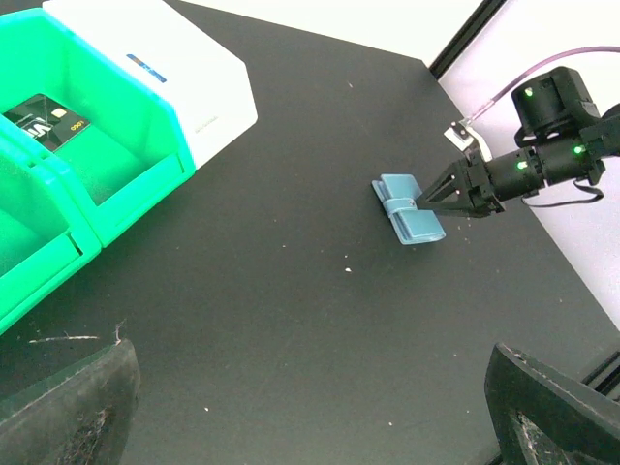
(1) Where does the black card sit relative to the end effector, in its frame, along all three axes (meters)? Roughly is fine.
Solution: Left by 0.25m, up by 0.02m and forward by 0.28m.
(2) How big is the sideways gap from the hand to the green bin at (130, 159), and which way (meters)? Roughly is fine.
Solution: Left by 0.18m.
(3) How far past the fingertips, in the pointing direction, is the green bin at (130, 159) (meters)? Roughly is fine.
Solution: 0.29m.
